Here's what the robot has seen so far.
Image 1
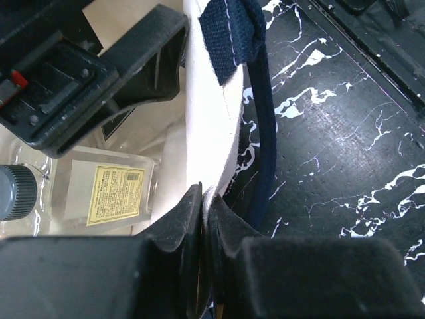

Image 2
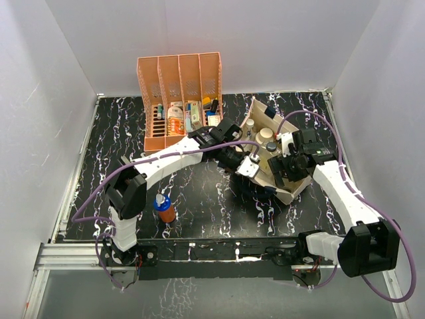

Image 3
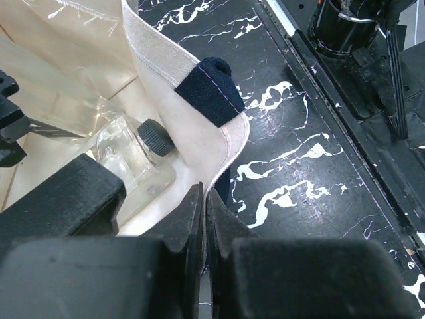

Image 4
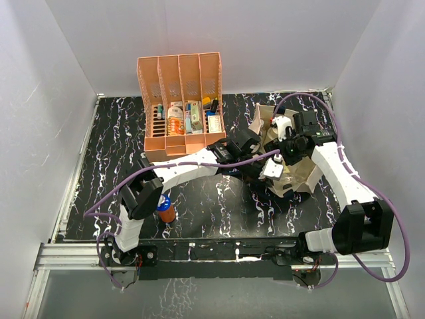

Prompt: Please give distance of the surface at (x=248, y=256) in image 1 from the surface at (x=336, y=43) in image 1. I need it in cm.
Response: 30 cm

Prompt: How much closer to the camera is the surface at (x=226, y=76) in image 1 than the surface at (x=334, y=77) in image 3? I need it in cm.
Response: 16 cm

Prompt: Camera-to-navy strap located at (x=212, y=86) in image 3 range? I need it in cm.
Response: 13 cm

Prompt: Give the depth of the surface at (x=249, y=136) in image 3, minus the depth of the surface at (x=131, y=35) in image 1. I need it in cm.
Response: 15 cm

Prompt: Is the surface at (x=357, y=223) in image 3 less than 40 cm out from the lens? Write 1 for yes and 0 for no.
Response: 1

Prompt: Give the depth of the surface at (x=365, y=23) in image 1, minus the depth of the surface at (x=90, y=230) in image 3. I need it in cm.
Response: 18 cm

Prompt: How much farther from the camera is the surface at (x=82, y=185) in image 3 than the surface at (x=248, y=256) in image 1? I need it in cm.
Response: 5 cm

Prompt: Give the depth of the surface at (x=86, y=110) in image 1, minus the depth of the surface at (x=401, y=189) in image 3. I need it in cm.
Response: -14 cm

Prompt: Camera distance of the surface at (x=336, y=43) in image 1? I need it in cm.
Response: 27 cm

